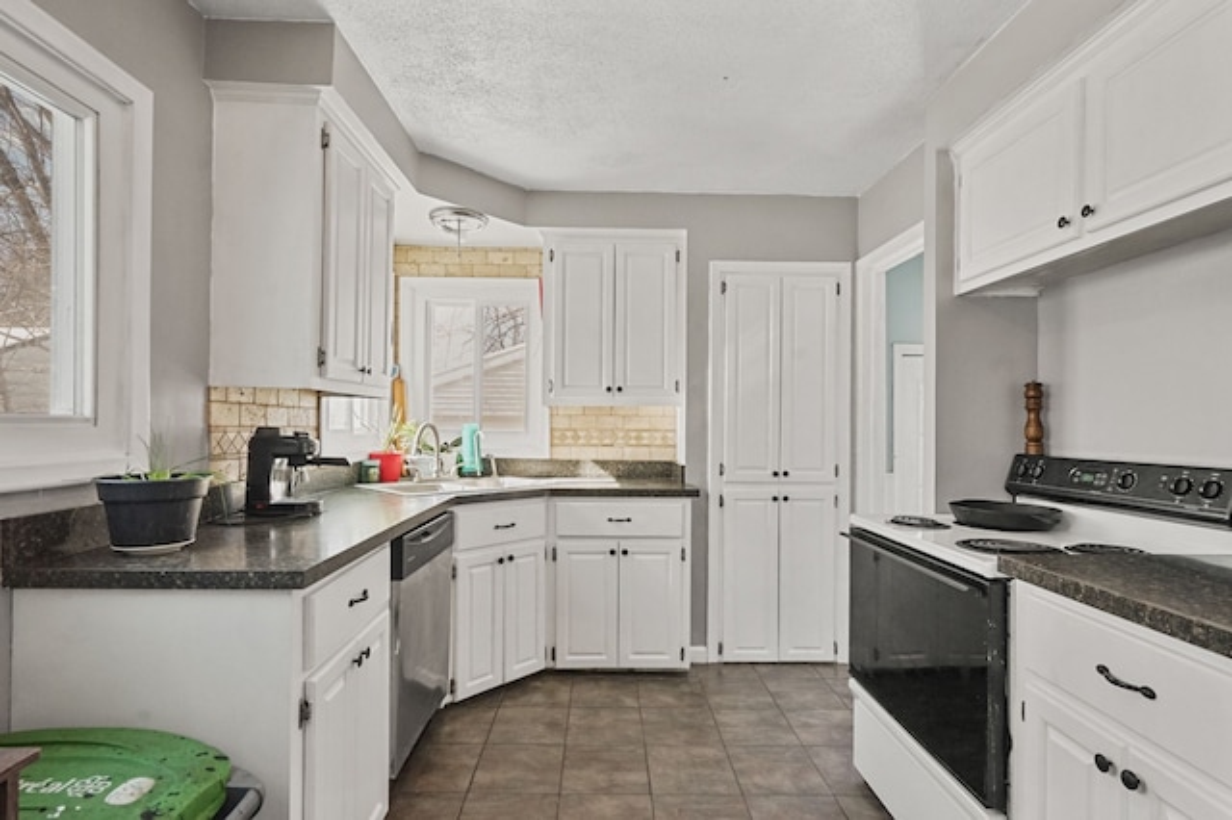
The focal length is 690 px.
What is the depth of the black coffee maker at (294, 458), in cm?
218.2
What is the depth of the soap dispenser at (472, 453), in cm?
383.6
